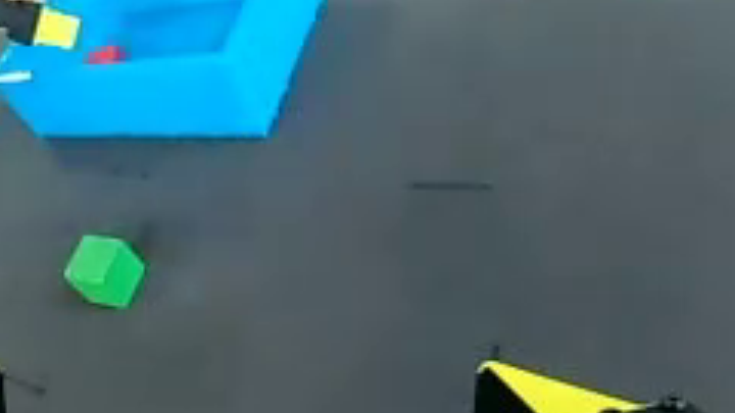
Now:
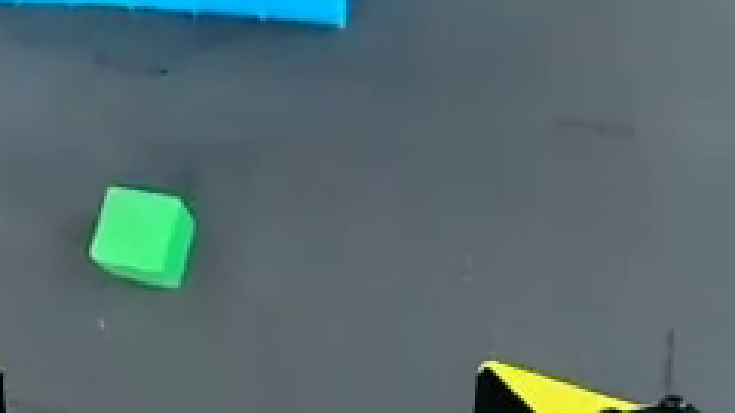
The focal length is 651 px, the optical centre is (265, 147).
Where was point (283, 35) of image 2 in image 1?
[226, 141]
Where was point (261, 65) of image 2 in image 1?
[207, 162]
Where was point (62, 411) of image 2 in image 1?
[36, 383]
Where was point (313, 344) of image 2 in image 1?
[198, 339]
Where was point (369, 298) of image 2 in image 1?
[241, 309]
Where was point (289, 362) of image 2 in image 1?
[180, 352]
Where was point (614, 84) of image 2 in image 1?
[469, 145]
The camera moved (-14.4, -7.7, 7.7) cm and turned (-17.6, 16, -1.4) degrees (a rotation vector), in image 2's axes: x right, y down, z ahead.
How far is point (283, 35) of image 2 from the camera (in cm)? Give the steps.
In image 1: (226, 141)
Lens distortion: small
With the camera's turn undone = (226, 141) rotated by (17.6, -16, 1.4) degrees = (29, -78)
Disparity in x = 29 - 283 = -254 px
Pixels from centre = 29 - 265 = -236 px
Depth = (focal length · move right - pixels from centre · move ahead) / disparity = (651 · (-14.4) - (-236) · 7.7) / (-254) = (-9374.4 - (-1817.2)) / (-254) = -7557.2 / (-254) = 29.8 cm
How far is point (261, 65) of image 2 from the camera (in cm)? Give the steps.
In image 1: (207, 162)
Lens distortion: small
With the camera's turn undone = (207, 162) rotated by (17.6, -16, 1.4) degrees = (8, -55)
Disparity in x = 8 - 261 = -253 px
Pixels from centre = 8 - 265 = -257 px
Depth = (focal length · move right - pixels from centre · move ahead) / disparity = (651 · (-14.4) - (-257) · 7.7) / (-253) = (-9374.4 - (-1978.9)) / (-253) = -7395.5 / (-253) = 29.2 cm
